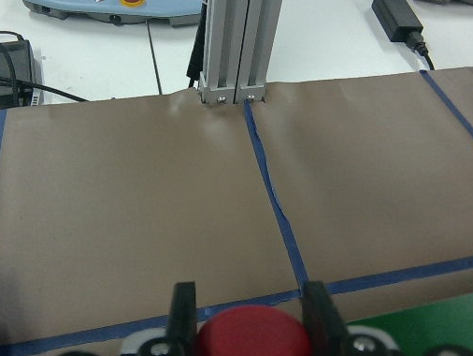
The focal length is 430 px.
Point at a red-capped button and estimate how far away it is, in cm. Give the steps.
Pixel: (248, 340)
Edges: (197, 341), (308, 341)
Span in pixels = 308 − 197 = 111 px
Physical span ≈ 3.6 cm
Depth = focal length × physical span / span in pixels = 430 × 3.6 / 111 = 13.9 cm
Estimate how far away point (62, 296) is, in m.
0.32
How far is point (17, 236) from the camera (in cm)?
34.9
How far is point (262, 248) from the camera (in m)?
0.36
